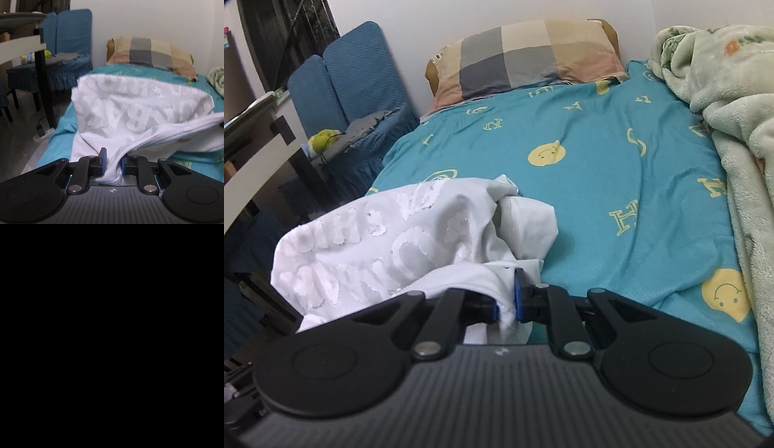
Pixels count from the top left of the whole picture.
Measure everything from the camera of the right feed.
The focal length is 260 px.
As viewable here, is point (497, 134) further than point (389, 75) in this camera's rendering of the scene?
No

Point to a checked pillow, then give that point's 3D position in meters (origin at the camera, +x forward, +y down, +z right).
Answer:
(526, 59), at (0.769, -0.534, 0.082)

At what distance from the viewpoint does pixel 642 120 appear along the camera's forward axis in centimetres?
46.0

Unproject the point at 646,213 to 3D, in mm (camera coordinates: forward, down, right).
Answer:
(291, -1, 184)

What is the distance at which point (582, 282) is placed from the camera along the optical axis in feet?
0.78

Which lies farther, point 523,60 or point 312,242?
point 523,60

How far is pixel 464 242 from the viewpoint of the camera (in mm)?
199

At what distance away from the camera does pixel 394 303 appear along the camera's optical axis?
0.08 metres

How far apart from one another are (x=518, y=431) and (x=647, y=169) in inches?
16.23

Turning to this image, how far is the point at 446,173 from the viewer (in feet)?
1.58

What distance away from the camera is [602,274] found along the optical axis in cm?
23.8

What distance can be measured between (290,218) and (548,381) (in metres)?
1.69

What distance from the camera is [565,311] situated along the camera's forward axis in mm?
76

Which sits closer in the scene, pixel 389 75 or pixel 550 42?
pixel 550 42

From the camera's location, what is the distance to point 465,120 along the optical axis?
2.163ft

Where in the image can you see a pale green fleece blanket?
[739,120]

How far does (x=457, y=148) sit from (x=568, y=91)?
0.34m

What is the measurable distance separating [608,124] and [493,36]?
659mm

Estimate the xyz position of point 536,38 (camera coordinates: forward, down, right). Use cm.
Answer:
(77.6, -64.0, 12.2)
